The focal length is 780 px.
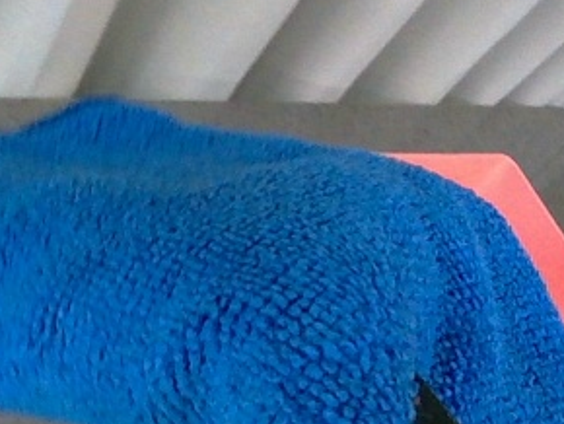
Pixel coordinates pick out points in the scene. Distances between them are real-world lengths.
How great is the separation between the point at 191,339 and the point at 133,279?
0.017 m

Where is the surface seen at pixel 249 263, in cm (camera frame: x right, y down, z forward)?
(-0.4, 0.6, 9.5)

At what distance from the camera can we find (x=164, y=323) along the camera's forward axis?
9.3 centimetres

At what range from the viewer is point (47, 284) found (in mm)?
110

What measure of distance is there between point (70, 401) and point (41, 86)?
54.2 cm

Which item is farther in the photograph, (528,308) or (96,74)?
(96,74)

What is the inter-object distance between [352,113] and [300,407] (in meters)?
0.798

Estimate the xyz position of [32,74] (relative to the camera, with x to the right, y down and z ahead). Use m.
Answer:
(-0.187, -0.102, 0.583)

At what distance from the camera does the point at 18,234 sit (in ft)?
0.399

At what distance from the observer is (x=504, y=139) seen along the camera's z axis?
1053mm

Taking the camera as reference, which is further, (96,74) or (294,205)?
(96,74)

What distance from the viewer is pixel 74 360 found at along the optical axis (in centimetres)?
10.0

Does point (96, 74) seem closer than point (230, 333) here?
No

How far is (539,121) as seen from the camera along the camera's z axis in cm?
116.4

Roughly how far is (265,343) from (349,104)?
2.636ft

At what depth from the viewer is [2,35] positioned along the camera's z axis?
55.0 centimetres

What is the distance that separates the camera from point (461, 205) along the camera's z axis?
5.48 inches

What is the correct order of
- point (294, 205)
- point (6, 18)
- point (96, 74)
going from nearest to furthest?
point (294, 205) < point (6, 18) < point (96, 74)

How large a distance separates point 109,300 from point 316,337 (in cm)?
3.2

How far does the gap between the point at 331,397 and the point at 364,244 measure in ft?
0.090

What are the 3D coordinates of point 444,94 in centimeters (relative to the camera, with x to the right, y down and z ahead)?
(20.3, -14.7, 97.5)

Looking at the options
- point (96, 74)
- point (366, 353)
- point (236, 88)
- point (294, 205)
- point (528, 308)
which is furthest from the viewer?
point (236, 88)

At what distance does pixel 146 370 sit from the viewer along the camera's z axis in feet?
0.302
